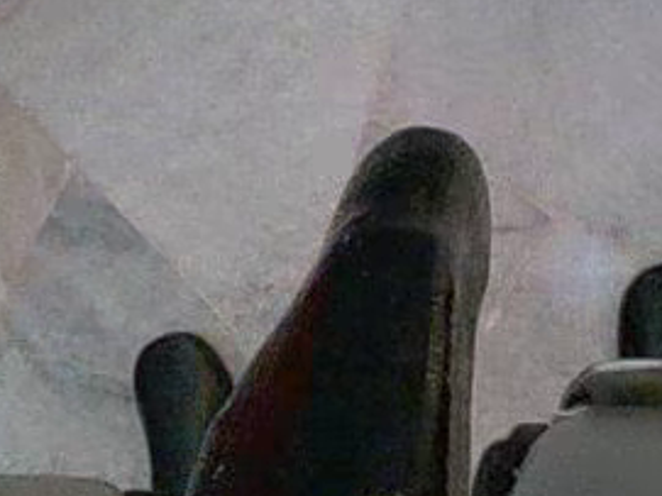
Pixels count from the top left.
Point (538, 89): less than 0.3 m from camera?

no

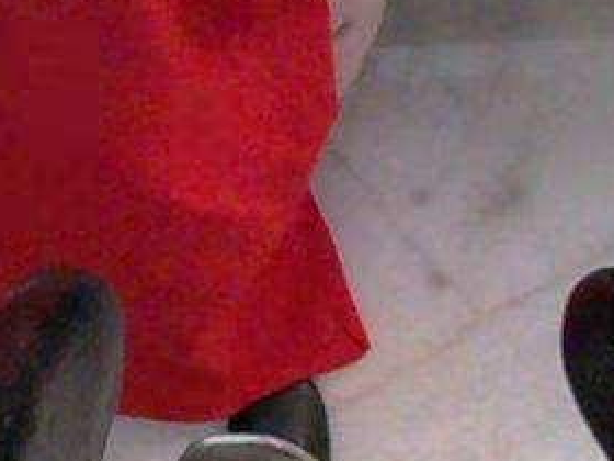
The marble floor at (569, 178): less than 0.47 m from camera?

no

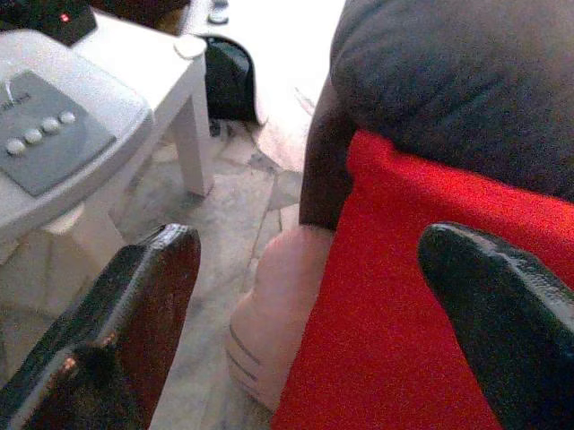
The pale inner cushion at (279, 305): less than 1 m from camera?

yes

